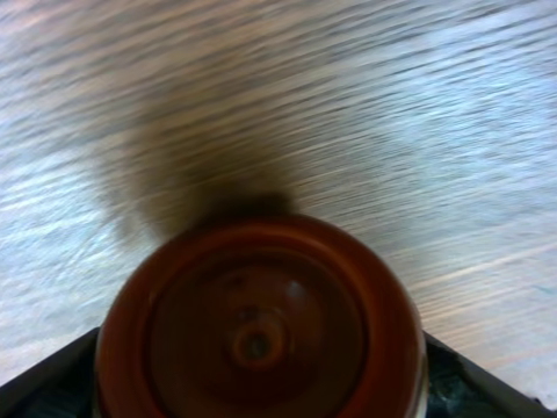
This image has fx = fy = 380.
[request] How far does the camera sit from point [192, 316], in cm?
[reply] Depth: 7.9 cm.
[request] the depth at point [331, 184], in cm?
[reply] 10.0 cm or so.
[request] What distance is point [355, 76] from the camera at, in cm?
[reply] Estimated at 8.0 cm.
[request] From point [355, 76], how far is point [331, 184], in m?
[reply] The distance is about 0.029 m.
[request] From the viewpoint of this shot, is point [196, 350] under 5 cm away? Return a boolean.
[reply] False
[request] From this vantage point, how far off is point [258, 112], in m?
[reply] Its depth is about 0.081 m.
